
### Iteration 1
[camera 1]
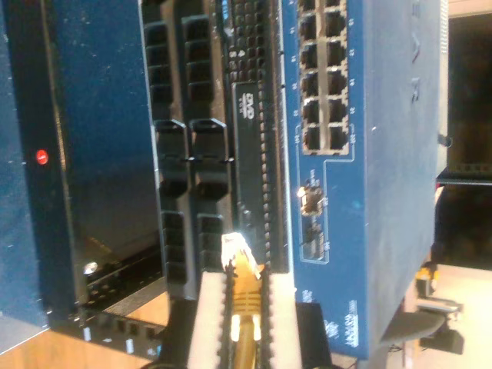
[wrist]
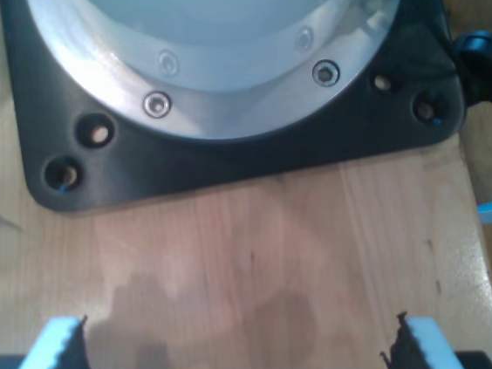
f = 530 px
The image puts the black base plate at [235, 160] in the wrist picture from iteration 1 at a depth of 16.7 centimeters.
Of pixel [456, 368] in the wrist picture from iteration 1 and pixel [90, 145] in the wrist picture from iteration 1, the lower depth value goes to pixel [456, 368] in the wrist picture from iteration 1.

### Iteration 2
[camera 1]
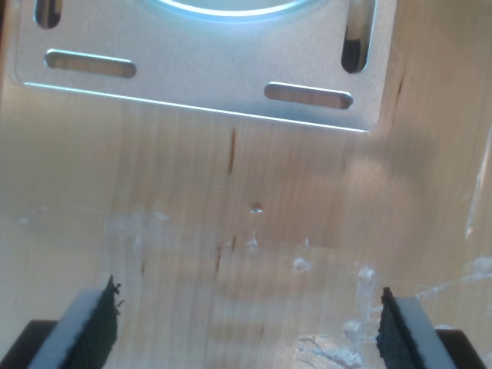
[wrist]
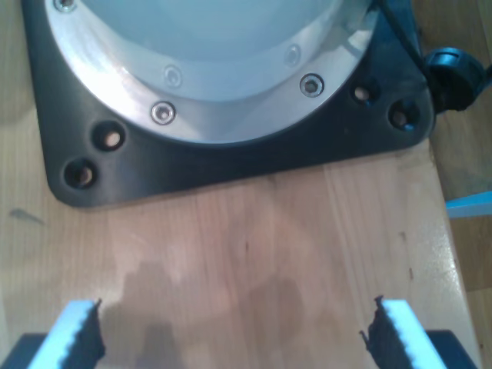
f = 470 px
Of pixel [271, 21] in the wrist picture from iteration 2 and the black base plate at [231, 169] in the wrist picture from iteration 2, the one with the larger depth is the black base plate at [231, 169] in the wrist picture from iteration 2.
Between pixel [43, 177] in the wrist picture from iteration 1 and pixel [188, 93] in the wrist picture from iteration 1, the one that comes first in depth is pixel [188, 93] in the wrist picture from iteration 1.
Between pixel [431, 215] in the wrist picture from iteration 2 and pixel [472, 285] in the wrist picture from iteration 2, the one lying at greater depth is pixel [472, 285] in the wrist picture from iteration 2.
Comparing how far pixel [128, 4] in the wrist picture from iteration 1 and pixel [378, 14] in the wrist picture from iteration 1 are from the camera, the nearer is pixel [128, 4] in the wrist picture from iteration 1.
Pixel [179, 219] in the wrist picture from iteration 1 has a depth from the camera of 18.0 centimeters.
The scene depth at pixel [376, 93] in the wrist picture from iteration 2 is 18.1 centimeters.
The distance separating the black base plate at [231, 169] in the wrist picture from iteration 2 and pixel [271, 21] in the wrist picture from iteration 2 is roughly 8.9 centimeters.
